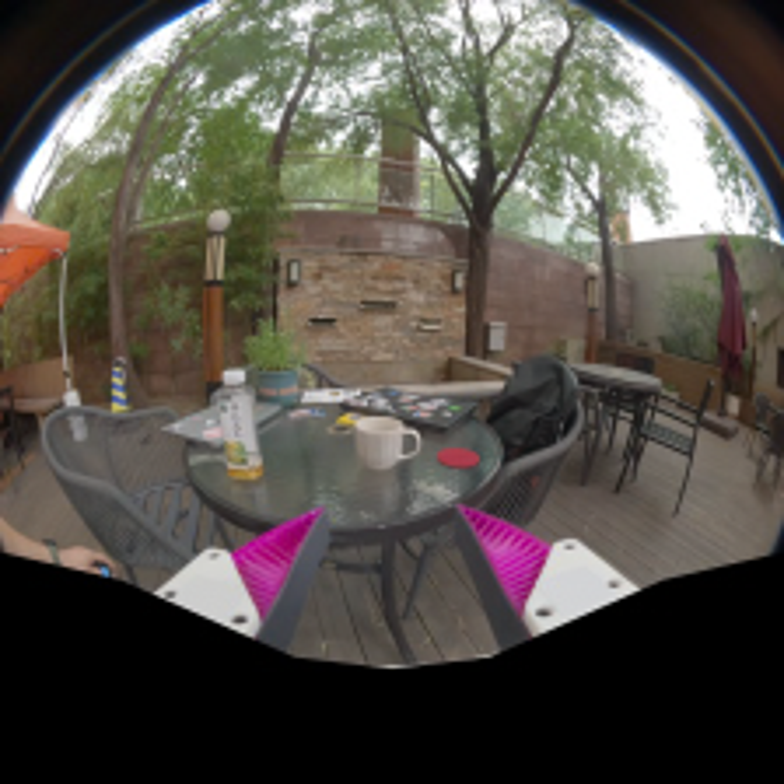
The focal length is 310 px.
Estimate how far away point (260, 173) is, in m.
2.255
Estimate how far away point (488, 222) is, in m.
3.719
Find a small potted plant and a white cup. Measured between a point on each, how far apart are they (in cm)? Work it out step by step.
Small potted plant: pixel (274, 355), depth: about 86.6 cm
White cup: pixel (379, 439), depth: about 52.4 cm
Difference across the image: about 38.3 cm
Depth difference = 86.6 - 52.4 = 34.2 cm
Distance = sqrt(difference across the image^2 + depth difference^2) = sqrt(38.3^2 + 34.2^2) = 51.3 cm
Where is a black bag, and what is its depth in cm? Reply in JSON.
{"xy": [537, 404], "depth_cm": 84.0}
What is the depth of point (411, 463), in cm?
57.4
